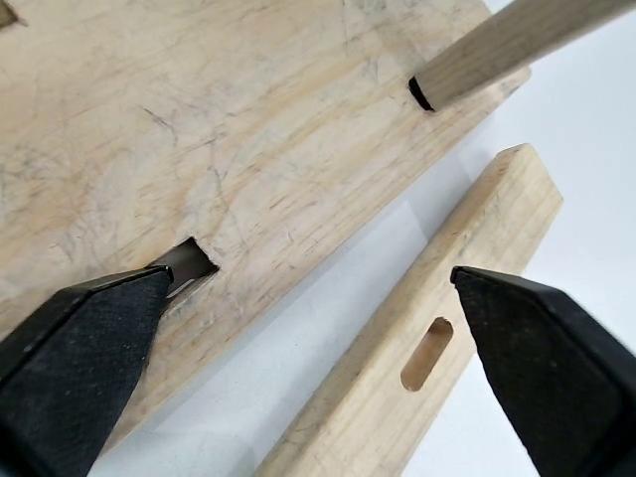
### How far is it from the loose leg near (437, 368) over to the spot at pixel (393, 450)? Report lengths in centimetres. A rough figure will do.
4

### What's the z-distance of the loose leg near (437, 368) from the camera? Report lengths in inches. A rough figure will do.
5

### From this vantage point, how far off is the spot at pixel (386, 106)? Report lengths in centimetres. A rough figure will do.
12

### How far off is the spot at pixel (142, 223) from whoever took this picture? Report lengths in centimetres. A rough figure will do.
9

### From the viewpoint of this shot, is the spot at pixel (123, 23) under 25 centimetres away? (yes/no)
Yes

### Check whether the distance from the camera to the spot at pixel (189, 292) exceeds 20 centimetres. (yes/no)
No

